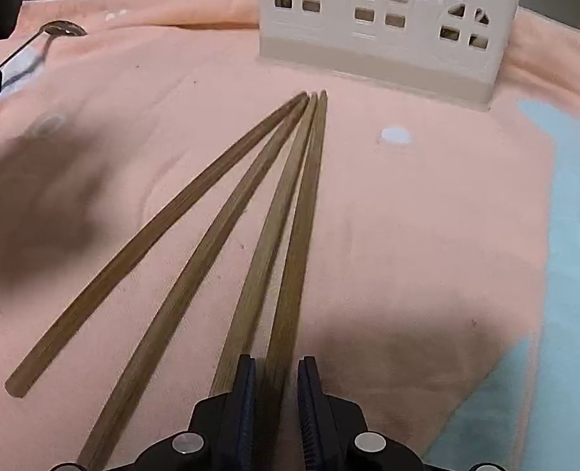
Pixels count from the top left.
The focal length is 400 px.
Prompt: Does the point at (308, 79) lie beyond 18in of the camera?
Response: Nope.

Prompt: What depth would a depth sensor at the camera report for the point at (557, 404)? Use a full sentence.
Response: The point at (557, 404) appears at a camera distance of 4.5in.

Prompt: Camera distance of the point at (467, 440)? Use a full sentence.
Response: The distance from the camera to the point at (467, 440) comes out to 4.2in.

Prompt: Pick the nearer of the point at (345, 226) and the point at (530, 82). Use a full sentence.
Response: Between the point at (345, 226) and the point at (530, 82), the one more in the foreground is the point at (345, 226).

